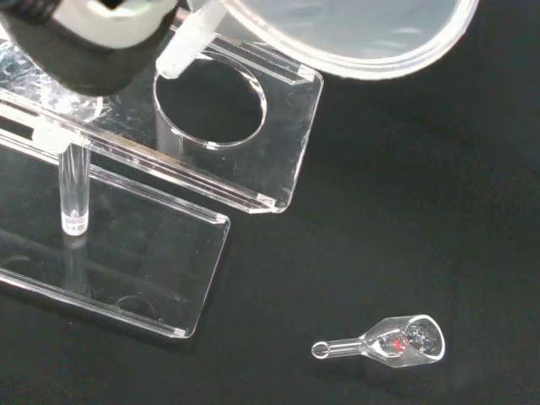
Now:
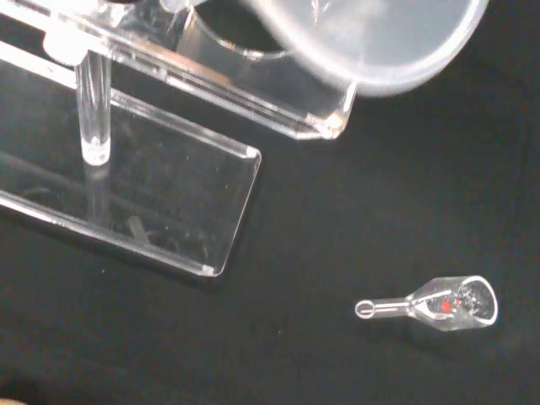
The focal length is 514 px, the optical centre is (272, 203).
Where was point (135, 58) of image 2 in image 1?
[112, 150]
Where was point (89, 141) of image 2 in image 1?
[68, 213]
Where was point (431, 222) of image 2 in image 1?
[382, 269]
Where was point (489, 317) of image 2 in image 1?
[437, 353]
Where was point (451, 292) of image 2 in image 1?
[400, 331]
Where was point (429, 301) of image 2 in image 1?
[381, 340]
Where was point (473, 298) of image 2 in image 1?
[423, 335]
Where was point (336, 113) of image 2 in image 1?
moved
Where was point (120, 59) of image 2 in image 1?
[98, 151]
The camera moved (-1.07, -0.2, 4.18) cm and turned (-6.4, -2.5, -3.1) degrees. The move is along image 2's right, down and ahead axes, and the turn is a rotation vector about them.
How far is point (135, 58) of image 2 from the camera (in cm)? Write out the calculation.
In image 1: (112, 150)
Lens distortion: small
With the camera's turn undone = (112, 150) rotated by (6.4, 2.5, 3.1) degrees = (138, 84)
Parallax in y = 84 - 58 = 26 px
Pixels from centre = 84 - 203 = -119 px
Depth = (focal length * move down - pixels from centre * move ahead) / parallax = (514 * (-0.2) - (-119) * 4.18) / 26 = (-102.8 - (-497.42)) / 26 = 394.62 / 26 = 15.2 cm
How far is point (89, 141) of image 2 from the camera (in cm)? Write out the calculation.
In image 1: (68, 213)
Lens distortion: small
With the camera's turn undone = (68, 213) rotated by (6.4, 2.5, 3.1) degrees = (94, 145)
Parallax in x = 94 - 89 = 5 px, too small to triangulate
Depth by eye ≈ 28.7 cm
